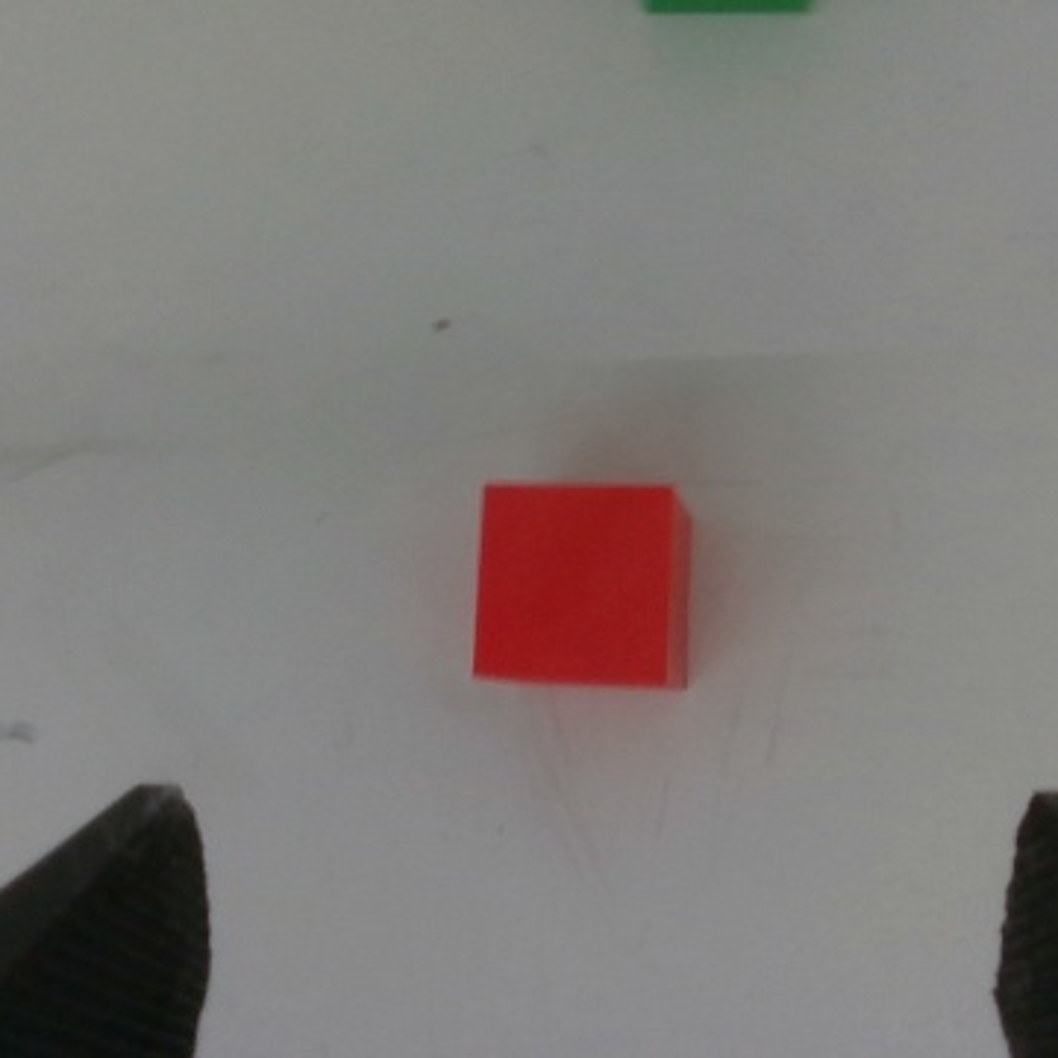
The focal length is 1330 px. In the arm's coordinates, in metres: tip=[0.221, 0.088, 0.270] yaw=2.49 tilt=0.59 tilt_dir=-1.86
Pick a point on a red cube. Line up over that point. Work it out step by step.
Red cube: at (580, 615)
Going straight down, the gripper lands at: (776, 820)
Offset right in the image ≈ -0.044 m
Offset up in the image ≈ 0.051 m
Image right, in the arm's axes = (cos(yaw), sin(yaw)) = (cos(2.49), sin(2.49)) = (-0.795, 0.606)
Image up, in the arm's axes = (-sin(yaw), cos(yaw)) = (-0.606, -0.795)
Move = offset right * image right + offset up * image up = -0.044 * (-0.795, 0.606) + 0.051 * (-0.606, -0.795) = (0.004, -0.067) m
Target = tip + move = (0.221, 0.088) + (0.004, -0.067) = (0.225, 0.021) m
Length of the move = sqrt(0.004^2 + (-0.067)^2) = 0.067 m
Lined up already (within 0.02 m)? 0.067 >= 0.02, so no
